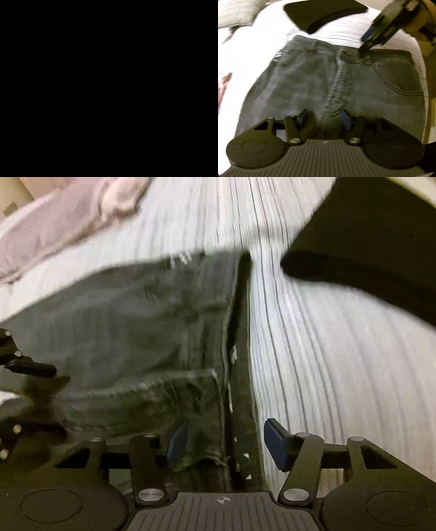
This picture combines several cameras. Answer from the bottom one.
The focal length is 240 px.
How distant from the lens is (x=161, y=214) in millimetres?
436

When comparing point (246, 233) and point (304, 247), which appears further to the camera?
point (246, 233)

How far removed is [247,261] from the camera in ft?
0.984

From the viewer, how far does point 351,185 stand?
0.285 meters

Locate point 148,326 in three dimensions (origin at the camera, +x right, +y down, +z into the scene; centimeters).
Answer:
(-7.9, -3.1, 27.5)

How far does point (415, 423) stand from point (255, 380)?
158 millimetres

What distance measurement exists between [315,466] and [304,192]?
45.5 centimetres

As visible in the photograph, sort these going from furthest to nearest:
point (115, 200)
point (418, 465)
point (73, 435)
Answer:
1. point (115, 200)
2. point (73, 435)
3. point (418, 465)

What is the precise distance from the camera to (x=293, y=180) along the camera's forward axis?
0.381m

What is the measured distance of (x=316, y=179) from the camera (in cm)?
36.8

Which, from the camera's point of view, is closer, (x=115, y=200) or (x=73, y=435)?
(x=73, y=435)

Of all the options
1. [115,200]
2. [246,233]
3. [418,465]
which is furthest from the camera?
[115,200]

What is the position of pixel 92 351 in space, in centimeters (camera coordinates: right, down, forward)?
(-15.1, -0.3, 27.5)

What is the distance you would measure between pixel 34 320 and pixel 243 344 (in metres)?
0.391

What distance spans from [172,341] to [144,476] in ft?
0.654

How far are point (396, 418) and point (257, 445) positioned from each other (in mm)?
127

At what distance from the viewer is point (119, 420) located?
0.221m

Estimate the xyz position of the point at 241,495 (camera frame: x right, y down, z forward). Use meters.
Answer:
(0.006, 0.037, 0.058)

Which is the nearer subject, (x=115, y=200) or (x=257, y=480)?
(x=257, y=480)

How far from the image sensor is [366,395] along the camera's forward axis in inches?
7.43

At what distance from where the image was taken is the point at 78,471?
0.202ft

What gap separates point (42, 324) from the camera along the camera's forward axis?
35.3 centimetres

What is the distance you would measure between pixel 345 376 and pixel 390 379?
1.83 inches
